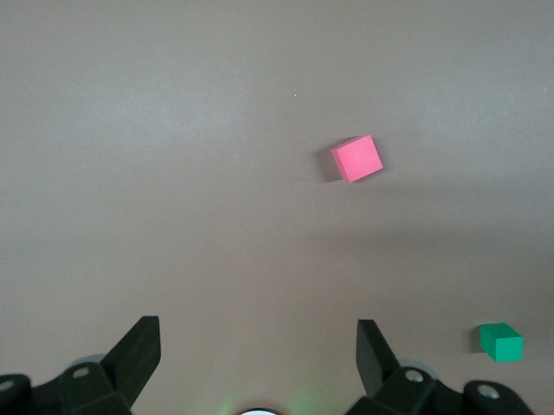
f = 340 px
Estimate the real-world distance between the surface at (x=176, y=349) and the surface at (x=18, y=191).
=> 42.4 cm
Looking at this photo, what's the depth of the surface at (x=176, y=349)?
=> 67.7 cm
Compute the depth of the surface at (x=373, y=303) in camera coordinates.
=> 65.7 cm
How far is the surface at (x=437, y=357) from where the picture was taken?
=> 67.8 cm
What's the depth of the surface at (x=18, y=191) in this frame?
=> 61.6 cm
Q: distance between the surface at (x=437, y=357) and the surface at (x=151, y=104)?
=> 73.7 cm
